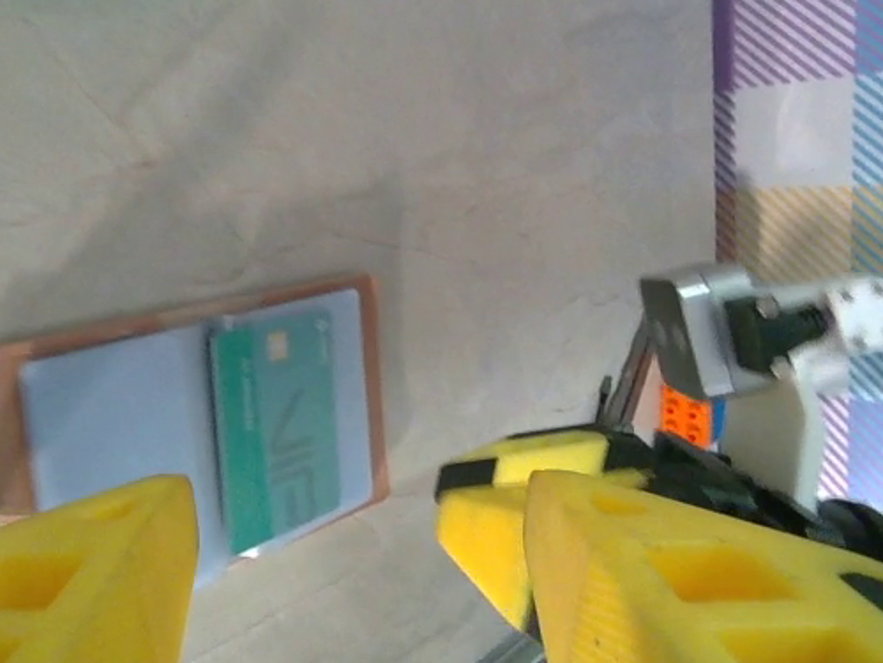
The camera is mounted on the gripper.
With 200 millimeters more along my pointing direction, would I still be short of the teal-green credit card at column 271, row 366? No.
Which way to the teal-green credit card from the tool tip, left or right? Left.
